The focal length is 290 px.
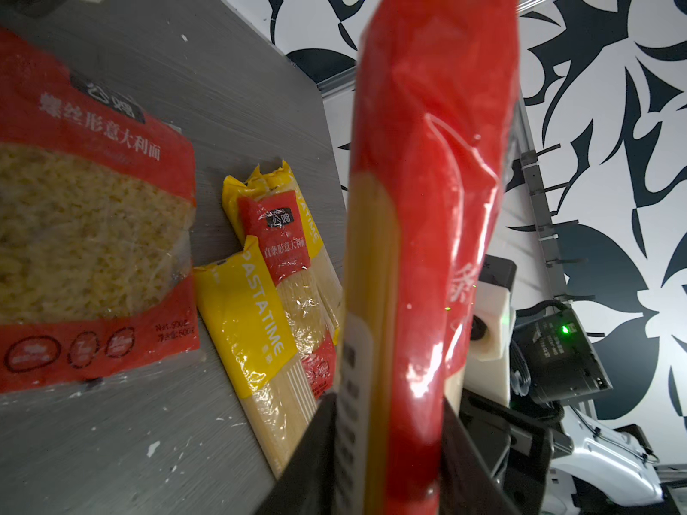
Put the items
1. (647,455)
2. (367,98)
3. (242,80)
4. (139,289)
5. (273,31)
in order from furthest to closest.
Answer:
(273,31)
(242,80)
(647,455)
(139,289)
(367,98)

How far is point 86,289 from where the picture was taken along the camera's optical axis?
22.0cm

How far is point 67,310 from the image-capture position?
209 millimetres

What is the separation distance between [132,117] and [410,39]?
0.280 meters

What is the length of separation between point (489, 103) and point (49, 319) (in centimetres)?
26.0

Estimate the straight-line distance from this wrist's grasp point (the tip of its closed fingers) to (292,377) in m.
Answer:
0.319

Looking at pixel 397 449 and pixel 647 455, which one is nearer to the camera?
pixel 397 449

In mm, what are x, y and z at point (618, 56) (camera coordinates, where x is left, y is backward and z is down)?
(-575, -521, -394)

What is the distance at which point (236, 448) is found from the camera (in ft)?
1.111

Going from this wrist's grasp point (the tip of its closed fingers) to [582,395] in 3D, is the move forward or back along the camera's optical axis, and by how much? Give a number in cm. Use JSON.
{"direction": "forward", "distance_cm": 8.6}

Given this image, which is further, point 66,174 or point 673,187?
point 673,187

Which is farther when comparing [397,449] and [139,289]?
[139,289]

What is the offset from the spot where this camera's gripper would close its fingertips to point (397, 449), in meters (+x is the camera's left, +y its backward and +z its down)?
(-0.001, 0.029, -0.006)

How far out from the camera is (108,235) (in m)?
0.235

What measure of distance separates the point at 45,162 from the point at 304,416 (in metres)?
0.346

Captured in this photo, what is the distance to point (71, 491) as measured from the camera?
22.2 cm

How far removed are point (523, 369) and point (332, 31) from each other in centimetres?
70.0

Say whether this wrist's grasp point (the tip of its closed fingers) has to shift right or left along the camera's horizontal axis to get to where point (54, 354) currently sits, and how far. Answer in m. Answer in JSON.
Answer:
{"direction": "left", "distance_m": 0.188}

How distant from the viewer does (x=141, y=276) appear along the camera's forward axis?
255mm

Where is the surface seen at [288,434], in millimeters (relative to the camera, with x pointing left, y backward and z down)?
(64, -372, 204)

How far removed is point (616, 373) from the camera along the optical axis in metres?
0.575

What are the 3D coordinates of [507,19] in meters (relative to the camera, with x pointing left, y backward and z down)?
(-0.037, -0.059, -0.050)

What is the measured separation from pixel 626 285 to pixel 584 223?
151 millimetres

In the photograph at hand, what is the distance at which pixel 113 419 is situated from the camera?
0.248m

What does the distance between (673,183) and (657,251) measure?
5.24 inches

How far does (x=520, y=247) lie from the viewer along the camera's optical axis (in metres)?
0.636

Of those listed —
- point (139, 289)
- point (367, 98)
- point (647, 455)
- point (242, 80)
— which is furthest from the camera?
point (242, 80)
